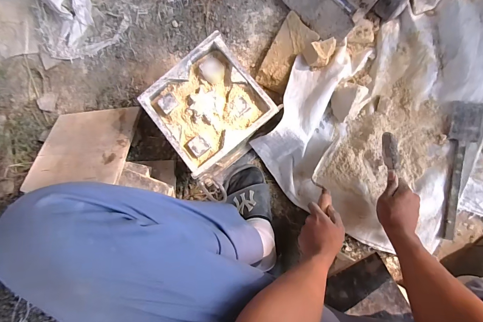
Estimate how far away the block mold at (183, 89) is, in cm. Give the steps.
Edges: (169, 143), (250, 76)
Actual size ~ 24.6 cm
Size in the image = sqrt((250 - 169)**2 + (143 - 76)**2) = 105 px
Focal length ~ 270 px
Depth = focal length * actual size / size in the image = 270 * 24.6 / 105 = 63.3 cm
